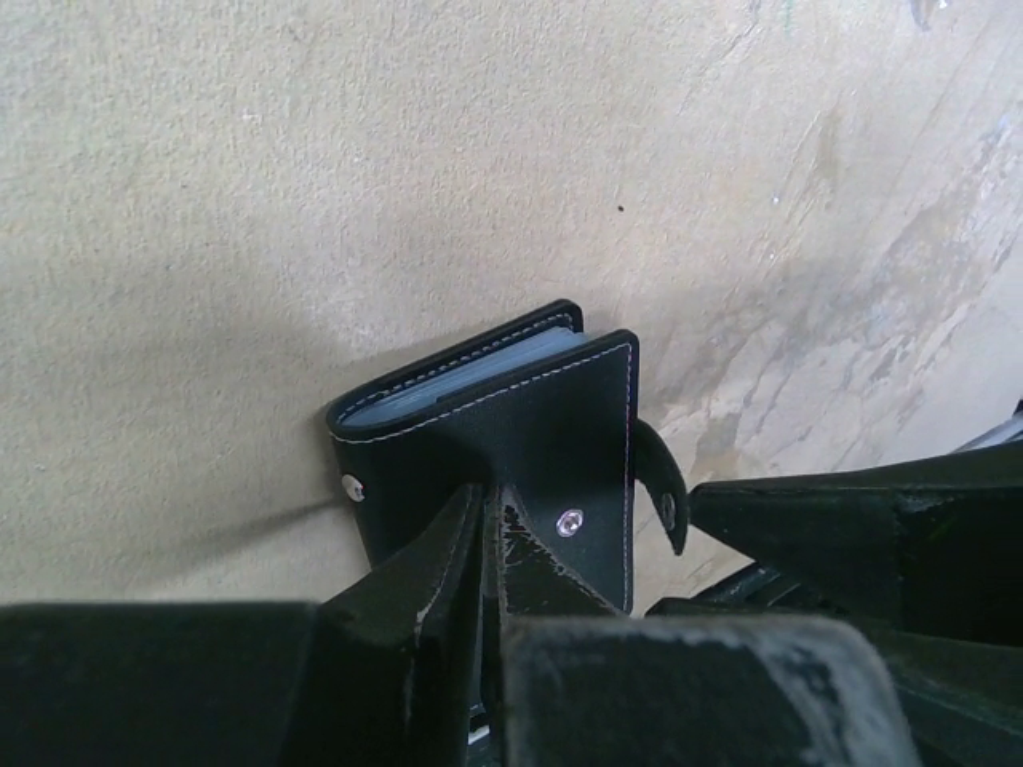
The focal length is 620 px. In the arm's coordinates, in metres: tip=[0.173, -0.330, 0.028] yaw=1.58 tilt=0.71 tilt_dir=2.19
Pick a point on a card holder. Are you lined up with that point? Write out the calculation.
Card holder: at (545, 427)
Spot straight below the gripper: (445, 458)
Offset right in the picture ≈ 0.019 m
Offset up in the picture ≈ 0.012 m
Picture right, in the arm's axes = (cos(yaw), sin(yaw)) = (cos(1.58), sin(1.58)) = (-0.009, 1.000)
Picture up, in the arm's axes = (-sin(yaw), cos(yaw)) = (-1.000, -0.009)
Move = offset right × picture right + offset up × picture up = 0.019 × (-0.009, 1.000) + 0.012 × (-1.000, -0.009) = (-0.012, 0.019) m
Goal = tip + move = (0.173, -0.330) + (-0.012, 0.019) = (0.161, -0.311) m
Distance to move = √((-0.012)² + 0.019²) = 0.022 m
Lined up (within 0.02 m)? 0.022 ≥ 0.02, so no
